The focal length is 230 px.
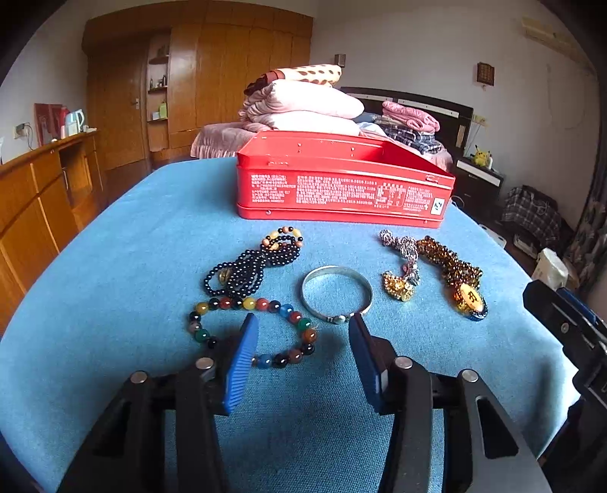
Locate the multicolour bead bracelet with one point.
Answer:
[250, 304]

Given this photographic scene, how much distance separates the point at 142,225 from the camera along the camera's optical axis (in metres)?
0.22

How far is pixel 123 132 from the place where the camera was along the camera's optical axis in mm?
2337

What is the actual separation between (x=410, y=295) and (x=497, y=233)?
6.762 ft

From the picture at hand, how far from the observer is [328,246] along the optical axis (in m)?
0.20

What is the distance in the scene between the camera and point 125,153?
8.317ft

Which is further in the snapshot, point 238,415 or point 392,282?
point 392,282

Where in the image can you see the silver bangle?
(337, 294)

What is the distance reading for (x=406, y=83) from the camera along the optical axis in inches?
78.25

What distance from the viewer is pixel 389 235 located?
0.21 metres

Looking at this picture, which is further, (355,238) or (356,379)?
(355,238)

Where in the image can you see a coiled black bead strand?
[246, 266]

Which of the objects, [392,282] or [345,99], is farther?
[345,99]

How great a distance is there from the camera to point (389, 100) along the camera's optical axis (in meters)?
2.24

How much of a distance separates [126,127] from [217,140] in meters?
2.46

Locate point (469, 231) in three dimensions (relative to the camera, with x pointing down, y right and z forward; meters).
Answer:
(-0.037, 0.229, 0.262)

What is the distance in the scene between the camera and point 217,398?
60 millimetres

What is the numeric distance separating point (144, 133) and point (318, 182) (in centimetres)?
383.1

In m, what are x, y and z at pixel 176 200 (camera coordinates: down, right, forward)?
(-0.078, -0.170, 0.271)

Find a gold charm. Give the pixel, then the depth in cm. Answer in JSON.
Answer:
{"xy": [399, 288], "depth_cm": 15.6}

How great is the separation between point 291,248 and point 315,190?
0.07 metres
